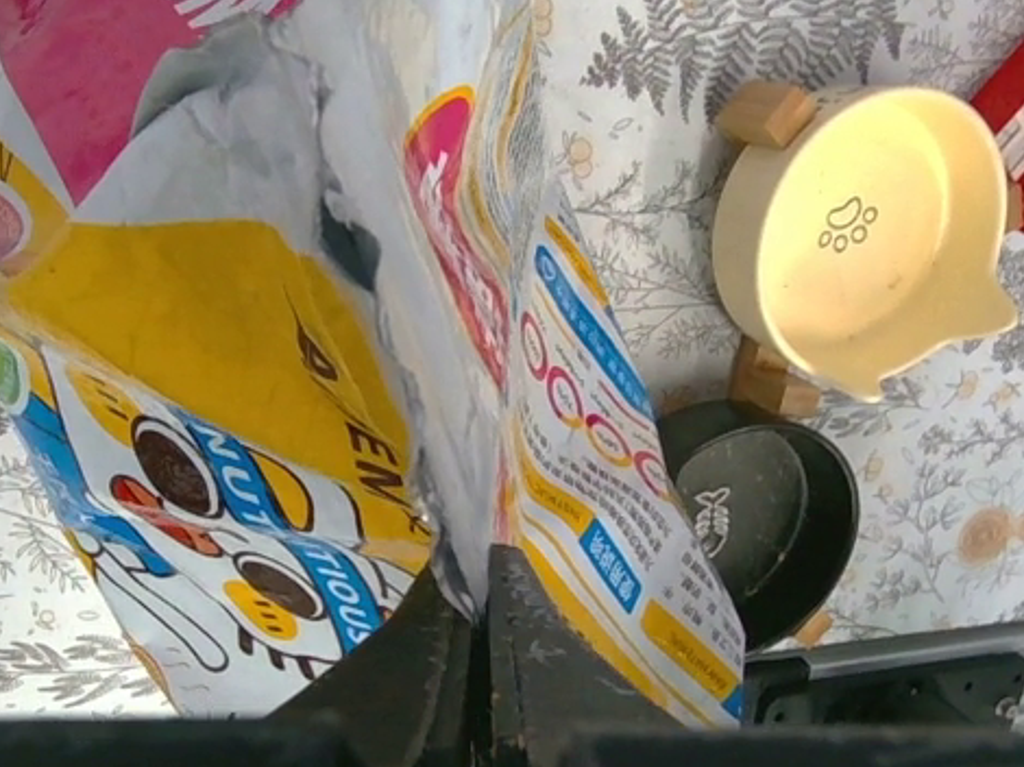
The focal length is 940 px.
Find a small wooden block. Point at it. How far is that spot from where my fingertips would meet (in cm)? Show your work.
Where the fingertips would meet: pixel (483, 555), depth ≈ 14.9 cm
Small wooden block: pixel (765, 116), depth ≈ 37.6 cm
Forward = object depth - fingertip depth = 37.6 - 14.9 = 22.7 cm
Right of the fingertips ≈ 11.0 cm
Down from the fingertips ≈ -14.8 cm
Total distance = √(forward² + right² + down²) = √(22.7² + 11.0² + (-14.8)²) = 29.2 cm
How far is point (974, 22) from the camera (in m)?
0.434
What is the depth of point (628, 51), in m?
0.391
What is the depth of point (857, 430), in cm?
50.1
